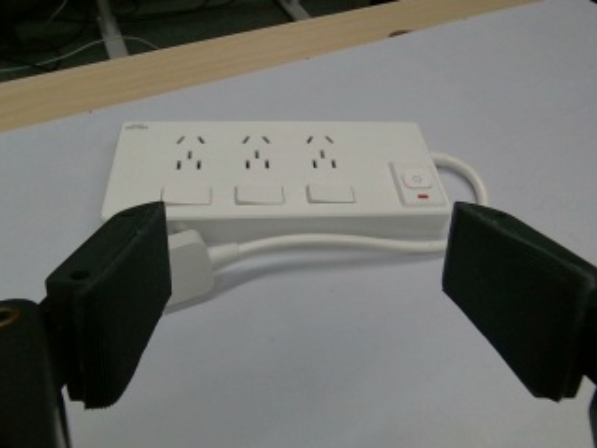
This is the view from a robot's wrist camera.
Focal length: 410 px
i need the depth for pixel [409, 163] 27.4 centimetres.
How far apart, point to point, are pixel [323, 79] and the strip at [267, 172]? 15.1 centimetres.
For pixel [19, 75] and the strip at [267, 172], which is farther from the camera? Pixel [19, 75].
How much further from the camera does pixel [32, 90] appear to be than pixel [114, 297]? 28.3 centimetres.
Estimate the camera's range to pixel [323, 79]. 36.6 centimetres.
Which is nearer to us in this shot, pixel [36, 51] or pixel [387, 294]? Pixel [387, 294].
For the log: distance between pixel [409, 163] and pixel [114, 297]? 23.4 centimetres.
